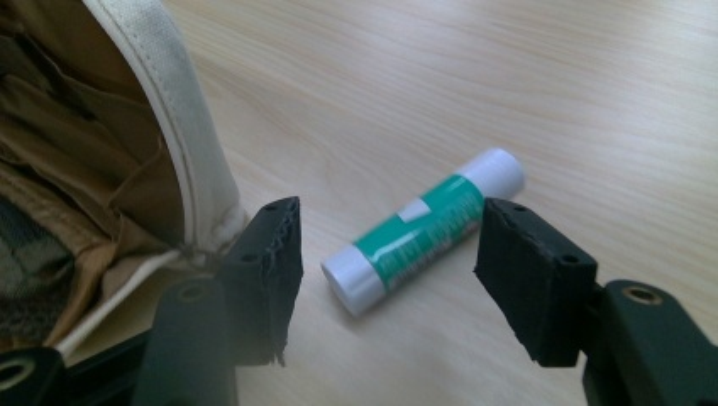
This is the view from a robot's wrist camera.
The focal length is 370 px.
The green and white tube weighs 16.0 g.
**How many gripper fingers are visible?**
There are two gripper fingers.

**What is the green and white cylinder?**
A glue stick

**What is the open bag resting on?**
A light wooden surface

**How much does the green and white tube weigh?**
The green and white tube weighs 16.0 g.

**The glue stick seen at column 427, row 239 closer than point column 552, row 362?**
no

